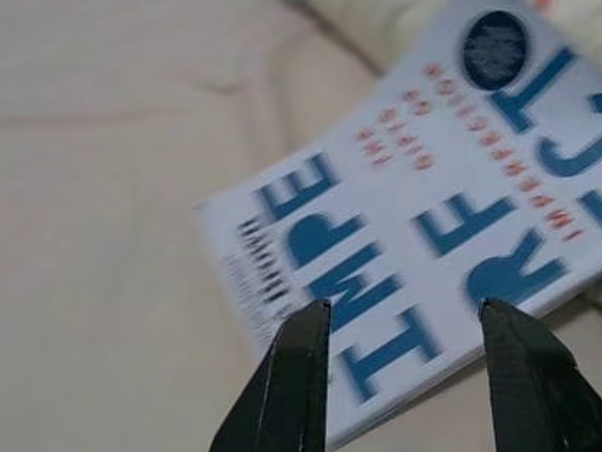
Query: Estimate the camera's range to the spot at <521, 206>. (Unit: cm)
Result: 23.4 centimetres
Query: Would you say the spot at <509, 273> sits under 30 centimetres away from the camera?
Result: yes
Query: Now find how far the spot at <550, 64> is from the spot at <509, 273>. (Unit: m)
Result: 0.096 metres
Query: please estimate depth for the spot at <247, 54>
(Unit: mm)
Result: 493 millimetres
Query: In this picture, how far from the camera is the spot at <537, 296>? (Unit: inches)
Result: 8.6 inches
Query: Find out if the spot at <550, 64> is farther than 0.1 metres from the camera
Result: yes
